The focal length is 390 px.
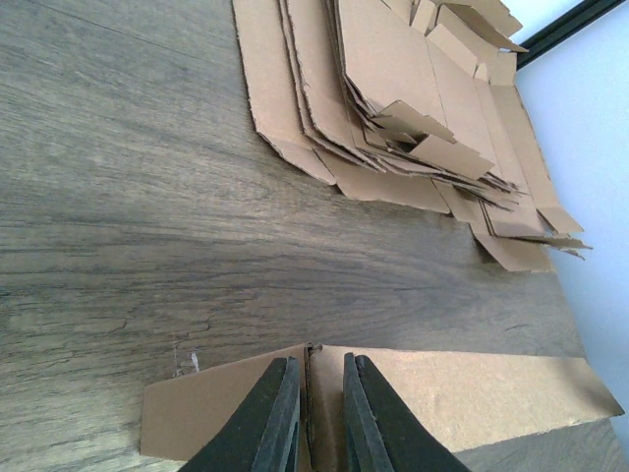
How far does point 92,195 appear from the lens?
205 millimetres

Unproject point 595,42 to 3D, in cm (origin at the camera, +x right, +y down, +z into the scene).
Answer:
(47.5, -33.8, 65.5)

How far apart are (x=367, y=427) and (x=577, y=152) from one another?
0.770 metres

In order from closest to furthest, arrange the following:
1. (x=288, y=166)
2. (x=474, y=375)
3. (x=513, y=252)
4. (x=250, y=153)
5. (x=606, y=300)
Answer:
(x=474, y=375) → (x=250, y=153) → (x=288, y=166) → (x=513, y=252) → (x=606, y=300)

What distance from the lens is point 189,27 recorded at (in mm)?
293

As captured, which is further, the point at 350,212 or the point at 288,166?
the point at 350,212

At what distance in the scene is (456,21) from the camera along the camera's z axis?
1.998 feet

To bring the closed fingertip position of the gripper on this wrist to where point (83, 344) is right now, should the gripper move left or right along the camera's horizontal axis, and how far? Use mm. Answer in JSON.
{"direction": "left", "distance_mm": 111}

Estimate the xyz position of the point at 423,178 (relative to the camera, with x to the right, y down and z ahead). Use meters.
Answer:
(0.114, -0.066, 0.419)

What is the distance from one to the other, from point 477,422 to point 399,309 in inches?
8.31

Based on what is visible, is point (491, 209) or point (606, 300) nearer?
point (491, 209)

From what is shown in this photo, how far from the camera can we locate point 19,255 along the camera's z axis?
0.574 ft

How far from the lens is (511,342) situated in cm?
44.4

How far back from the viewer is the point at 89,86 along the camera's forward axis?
226mm

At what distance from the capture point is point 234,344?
0.745 feet

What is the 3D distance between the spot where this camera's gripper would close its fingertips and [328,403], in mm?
9

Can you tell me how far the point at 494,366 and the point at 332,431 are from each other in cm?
10.0

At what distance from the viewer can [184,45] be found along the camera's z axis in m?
0.284

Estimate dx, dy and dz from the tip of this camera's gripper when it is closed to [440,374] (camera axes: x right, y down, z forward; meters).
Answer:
(0.040, 0.010, 0.032)

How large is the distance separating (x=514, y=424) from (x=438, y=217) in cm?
31.6

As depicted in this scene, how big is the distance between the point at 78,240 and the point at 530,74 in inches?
32.29

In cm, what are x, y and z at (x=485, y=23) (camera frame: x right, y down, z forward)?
(27.9, -36.2, 63.8)

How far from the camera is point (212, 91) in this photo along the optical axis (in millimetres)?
285

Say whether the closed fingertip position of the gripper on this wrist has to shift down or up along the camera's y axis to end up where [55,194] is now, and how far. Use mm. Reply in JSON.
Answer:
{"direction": "up", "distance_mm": 58}

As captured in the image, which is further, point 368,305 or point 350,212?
point 350,212

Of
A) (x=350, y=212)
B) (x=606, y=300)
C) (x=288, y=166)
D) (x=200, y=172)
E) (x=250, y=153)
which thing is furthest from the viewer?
(x=606, y=300)

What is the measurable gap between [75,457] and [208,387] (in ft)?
0.265
